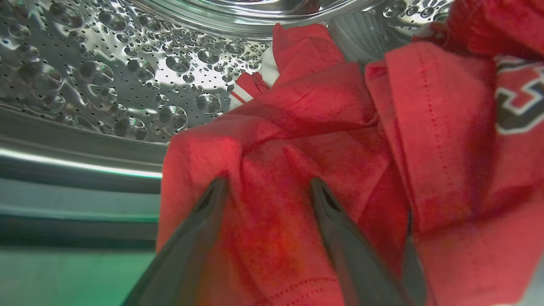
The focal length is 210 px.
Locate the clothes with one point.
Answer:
[340,106]

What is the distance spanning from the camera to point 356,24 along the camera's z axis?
215 mm
